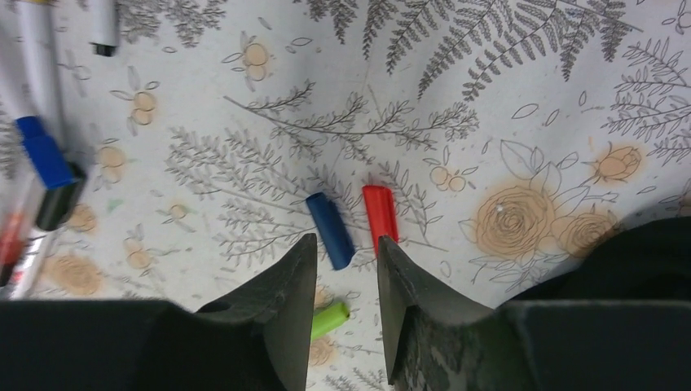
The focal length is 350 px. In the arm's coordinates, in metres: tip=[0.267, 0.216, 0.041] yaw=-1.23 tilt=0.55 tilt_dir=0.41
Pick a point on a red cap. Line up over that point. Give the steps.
Red cap: pixel (377, 195)
Going straight down, the gripper lands at: (350, 208)
Error right in the picture ≈ 0.013 m
Error up in the picture ≈ 0.010 m
Picture right, in the arm's axes = (cos(yaw), sin(yaw)) = (cos(-1.23), sin(-1.23)) = (0.334, -0.942)
Picture up, in the arm's axes = (-sin(yaw), cos(yaw)) = (0.942, 0.334)
Move = error right × picture right + error up × picture up = 0.013 × (0.334, -0.942) + 0.010 × (0.942, 0.334) = (0.014, -0.009) m
Target = tip + move = (0.267, 0.216) + (0.014, -0.009) = (0.281, 0.207) m
Distance to move = √(0.014² + (-0.009)²) = 0.017 m
Lined up to begin with (within 0.02 m)? 0.017 < 0.02, so yes
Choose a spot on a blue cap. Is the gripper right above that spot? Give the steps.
Blue cap: pixel (332, 230)
Going straight down, the gripper lands at: (350, 208)
Error right in the picture ≈ -0.009 m
Error up in the picture ≈ -0.008 m
Picture right, in the arm's axes = (cos(yaw), sin(yaw)) = (cos(-1.23), sin(-1.23)) = (0.334, -0.942)
Picture up, in the arm's axes = (-sin(yaw), cos(yaw)) = (0.942, 0.334)
Move = error right × picture right + error up × picture up = -0.009 × (0.334, -0.942) + (-0.008) × (0.942, 0.334) = (-0.011, 0.006) m
Target = tip + move = (0.267, 0.216) + (-0.011, 0.006) = (0.256, 0.222) m
Distance to move = √((-0.011)² + 0.006²) = 0.013 m
Lined up (within 0.02 m)? 0.013 < 0.02, so yes
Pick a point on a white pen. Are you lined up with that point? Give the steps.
White pen: pixel (104, 28)
Going straight down, the gripper lands at: (350, 208)
Error right in the picture ≈ -0.108 m
Error up in the picture ≈ 0.087 m
Picture right, in the arm's axes = (cos(yaw), sin(yaw)) = (cos(-1.23), sin(-1.23)) = (0.334, -0.942)
Picture up, in the arm's axes = (-sin(yaw), cos(yaw)) = (0.942, 0.334)
Move = error right × picture right + error up × picture up = -0.108 × (0.334, -0.942) + 0.087 × (0.942, 0.334) = (0.046, 0.131) m
Target = tip + move = (0.267, 0.216) + (0.046, 0.131) = (0.313, 0.347) m
Distance to move = √(0.046² + 0.131²) = 0.139 m
Lined up (within 0.02 m)? 0.139 ≥ 0.02, so no
